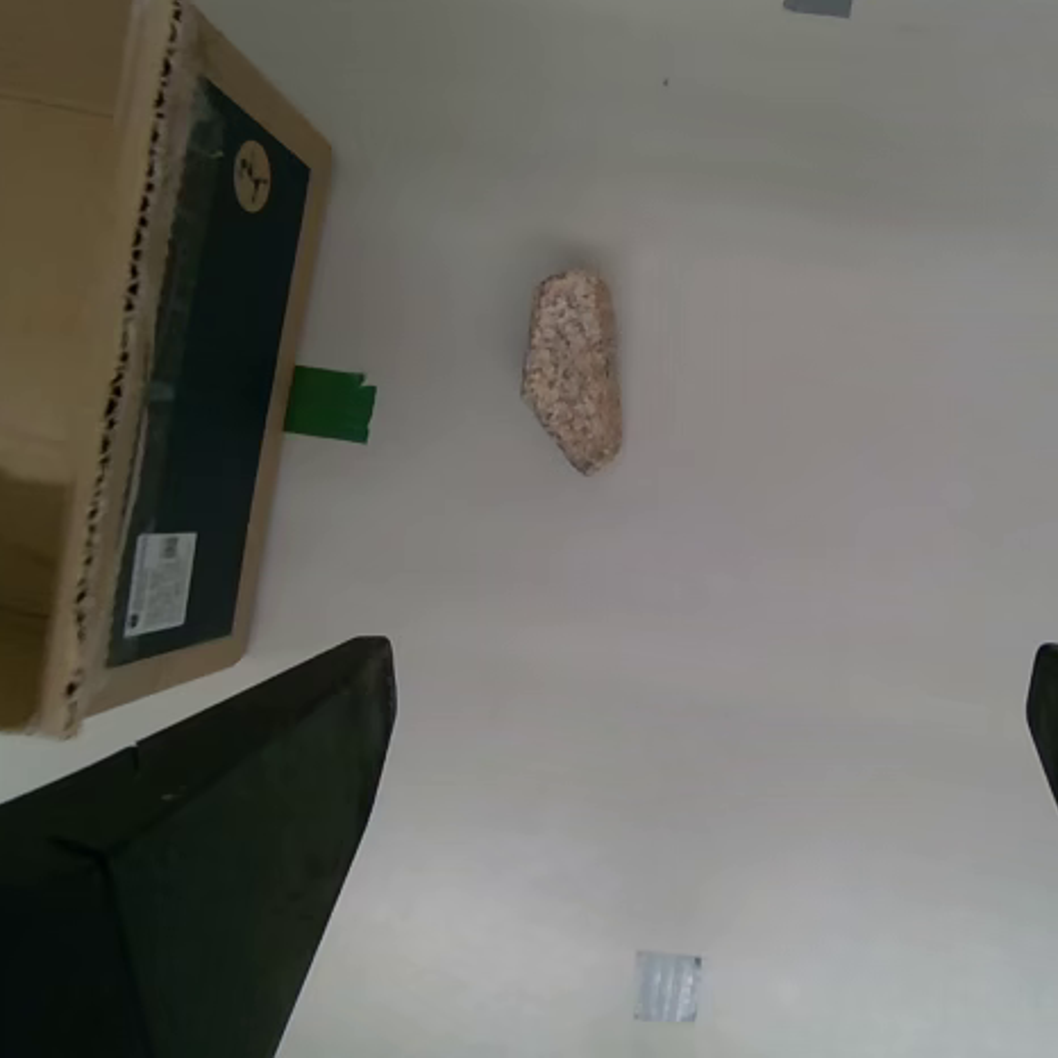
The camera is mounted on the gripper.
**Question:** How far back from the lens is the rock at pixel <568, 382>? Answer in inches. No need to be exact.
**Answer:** 12 in

